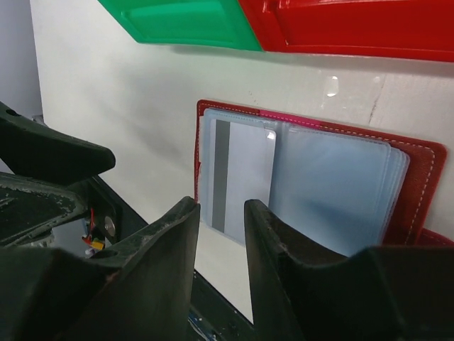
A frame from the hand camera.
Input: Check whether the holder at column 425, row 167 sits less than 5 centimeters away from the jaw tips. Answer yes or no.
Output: No.
